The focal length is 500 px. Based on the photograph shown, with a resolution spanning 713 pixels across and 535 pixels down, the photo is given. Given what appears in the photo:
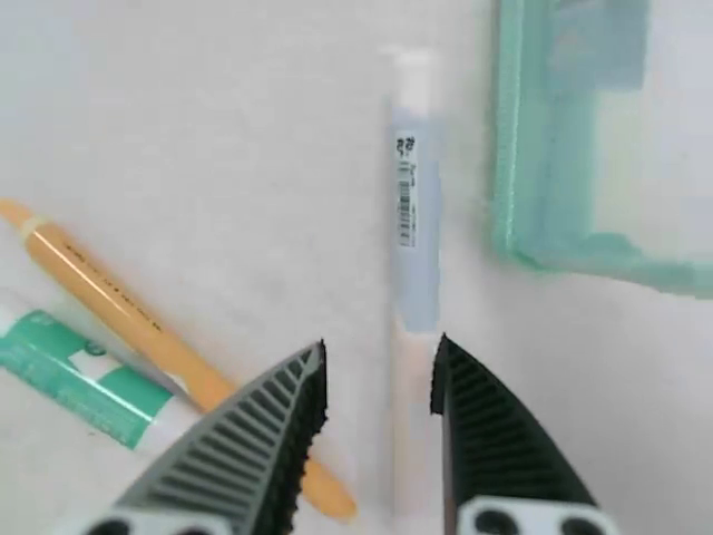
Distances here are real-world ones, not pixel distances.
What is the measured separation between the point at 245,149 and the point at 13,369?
0.301 feet

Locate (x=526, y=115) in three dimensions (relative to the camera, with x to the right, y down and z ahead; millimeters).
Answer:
(47, -43, 142)

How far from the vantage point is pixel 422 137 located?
144mm

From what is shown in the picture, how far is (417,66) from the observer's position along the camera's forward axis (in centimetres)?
14.1

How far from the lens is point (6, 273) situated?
162 millimetres

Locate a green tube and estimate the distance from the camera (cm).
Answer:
(72,373), 14.3 cm

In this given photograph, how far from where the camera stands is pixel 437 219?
0.488ft

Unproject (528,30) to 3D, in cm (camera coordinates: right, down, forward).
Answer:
(4.6, -6.5, 13.7)

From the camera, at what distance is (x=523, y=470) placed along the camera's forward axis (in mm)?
86

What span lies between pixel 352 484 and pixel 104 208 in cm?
11.9

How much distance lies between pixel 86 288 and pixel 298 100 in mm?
83

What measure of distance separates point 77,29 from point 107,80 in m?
0.02

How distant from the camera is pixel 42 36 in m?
0.15

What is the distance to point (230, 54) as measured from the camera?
0.14 metres

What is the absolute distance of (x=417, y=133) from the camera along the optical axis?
144 millimetres

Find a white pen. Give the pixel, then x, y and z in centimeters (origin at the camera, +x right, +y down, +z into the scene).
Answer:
(414, 213), at (1.7, -1.6, 14.9)

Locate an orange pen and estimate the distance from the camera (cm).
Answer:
(124, 313), 15.1 cm
